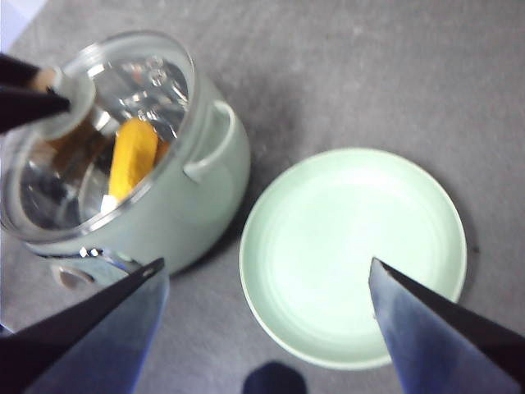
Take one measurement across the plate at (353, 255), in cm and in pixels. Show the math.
Physical size ≈ 20.1 cm
Edge pixels: (266, 331), (434, 179)
Size in pixels = sqrt((434 - 266)^2 + (331 - 179)^2) = 227 px
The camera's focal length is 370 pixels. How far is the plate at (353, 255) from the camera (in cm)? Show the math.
Depth = focal length * physical size / size in pixels = 370 * 20.1 / 227 = 32.8 cm
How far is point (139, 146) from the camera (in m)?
0.405
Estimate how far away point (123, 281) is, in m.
0.108
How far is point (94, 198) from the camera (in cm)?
45.3
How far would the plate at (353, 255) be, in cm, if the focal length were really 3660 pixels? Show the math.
Depth = focal length * physical size / size in pixels = 3660 * 20.1 / 227 = 324.1 cm
